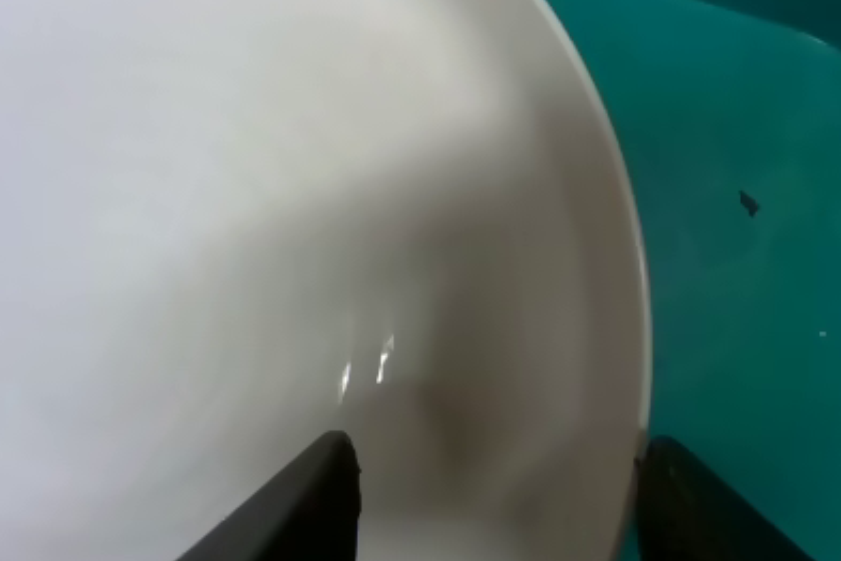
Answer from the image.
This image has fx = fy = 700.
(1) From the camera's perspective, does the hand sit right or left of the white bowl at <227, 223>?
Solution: Right.
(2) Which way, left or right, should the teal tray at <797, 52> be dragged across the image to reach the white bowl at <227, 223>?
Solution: Left.
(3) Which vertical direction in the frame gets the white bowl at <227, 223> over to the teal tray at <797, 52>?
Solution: Up.
